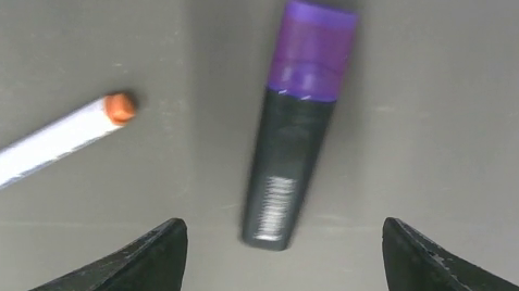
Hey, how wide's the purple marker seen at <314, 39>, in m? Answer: 0.024 m
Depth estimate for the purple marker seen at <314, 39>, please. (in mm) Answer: 148 mm
